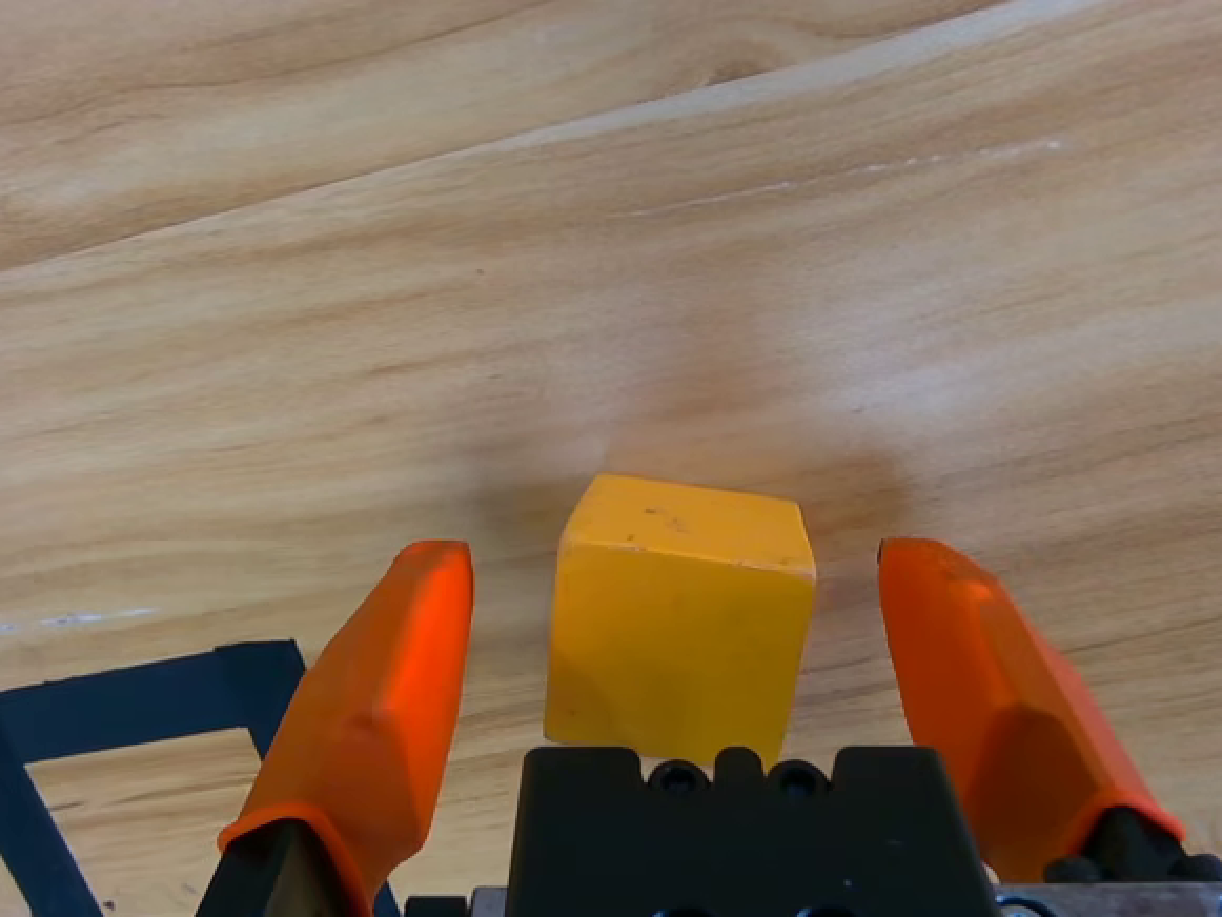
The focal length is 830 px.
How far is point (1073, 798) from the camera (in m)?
0.095
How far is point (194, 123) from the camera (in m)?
0.149
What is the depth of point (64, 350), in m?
0.166
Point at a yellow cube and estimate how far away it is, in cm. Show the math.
Location: (682, 583)
Opposite edges: (554, 604), (803, 639)
Size in the image = √((803 - 554)² + (639 - 604)²) = 251 px
True size ≈ 3.7 cm
Distance from the camera = focal length · true size / size in the image = 830 · 3.7 / 251 = 12.2 cm
